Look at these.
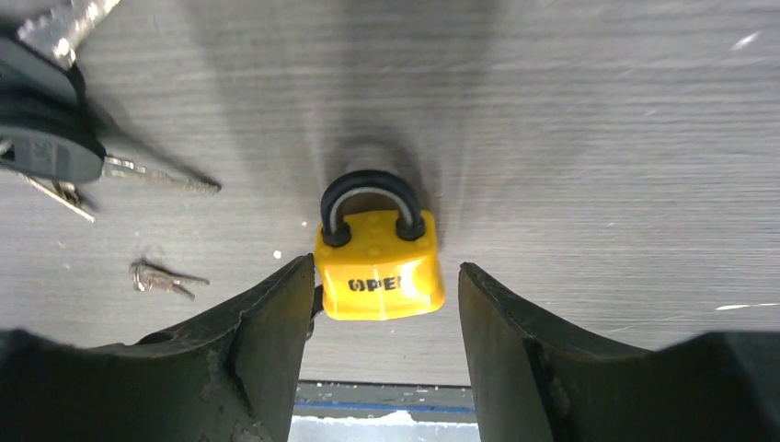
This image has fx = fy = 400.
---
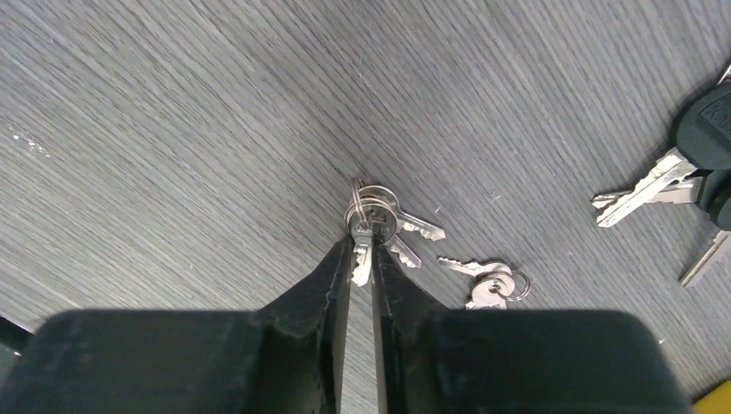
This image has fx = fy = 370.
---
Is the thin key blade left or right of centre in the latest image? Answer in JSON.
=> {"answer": "right"}
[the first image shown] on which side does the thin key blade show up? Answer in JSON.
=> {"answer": "left"}
